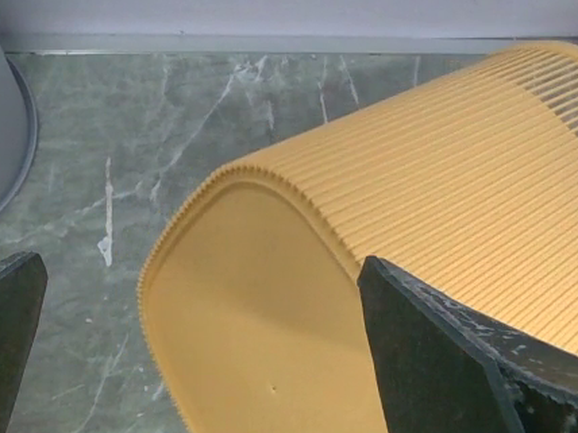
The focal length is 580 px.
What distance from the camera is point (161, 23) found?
1.903ft

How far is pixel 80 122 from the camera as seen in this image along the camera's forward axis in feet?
1.774

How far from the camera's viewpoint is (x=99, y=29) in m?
0.572

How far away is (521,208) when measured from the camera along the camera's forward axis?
27.8 cm

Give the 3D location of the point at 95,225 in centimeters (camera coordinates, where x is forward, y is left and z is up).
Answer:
(51.0, 17.5, -0.8)

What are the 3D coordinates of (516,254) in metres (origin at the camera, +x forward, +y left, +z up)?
(0.261, -0.096, -0.016)

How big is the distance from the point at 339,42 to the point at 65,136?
0.315 meters

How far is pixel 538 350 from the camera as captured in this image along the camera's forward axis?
0.095 metres

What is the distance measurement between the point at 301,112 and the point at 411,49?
163 millimetres

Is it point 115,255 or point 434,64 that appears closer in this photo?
point 115,255

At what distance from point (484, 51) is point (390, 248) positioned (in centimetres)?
54.9

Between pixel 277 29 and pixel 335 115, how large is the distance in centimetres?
11.3

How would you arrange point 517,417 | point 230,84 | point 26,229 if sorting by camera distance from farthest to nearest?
1. point 230,84
2. point 26,229
3. point 517,417

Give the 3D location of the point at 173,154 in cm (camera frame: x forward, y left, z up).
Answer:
(55.4, 11.2, 6.0)

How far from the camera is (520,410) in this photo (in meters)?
0.079

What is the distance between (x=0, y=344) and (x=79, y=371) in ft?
1.263

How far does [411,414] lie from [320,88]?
0.535 m

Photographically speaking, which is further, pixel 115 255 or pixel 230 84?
pixel 230 84

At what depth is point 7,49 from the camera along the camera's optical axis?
54.6cm

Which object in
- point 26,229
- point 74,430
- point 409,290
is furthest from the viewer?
point 26,229

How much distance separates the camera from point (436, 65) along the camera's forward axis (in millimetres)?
675

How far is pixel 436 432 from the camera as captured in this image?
10.5 centimetres

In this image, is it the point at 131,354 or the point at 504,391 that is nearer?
the point at 504,391
